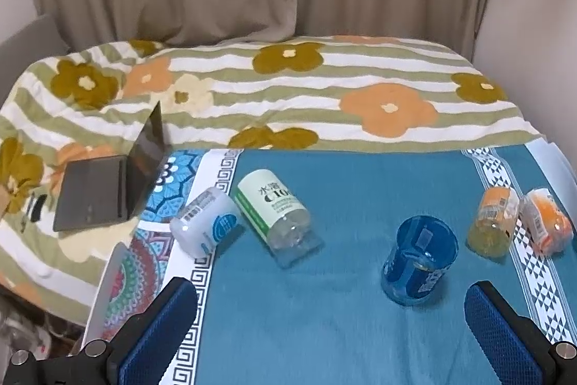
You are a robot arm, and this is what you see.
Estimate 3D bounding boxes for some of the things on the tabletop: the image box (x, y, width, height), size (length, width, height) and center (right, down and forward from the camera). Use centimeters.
1. clear plastic bottle: [170, 187, 70, 73]; [8.0, 5.0, 5.9]; [-9.8, 4.7, 38.2] cm
2. clear plastic bottle: [233, 169, 88, 98]; [9.9, 6.1, 6.2]; [-1.9, 3.0, 38.8] cm
3. blue plastic cup: [381, 216, 77, 90]; [7.7, 6.7, 7.7]; [13.8, 7.9, 31.6] cm
4. clear plastic bottle: [467, 187, 53, 72]; [7.9, 5.7, 5.9]; [26.2, 4.0, 35.2] cm

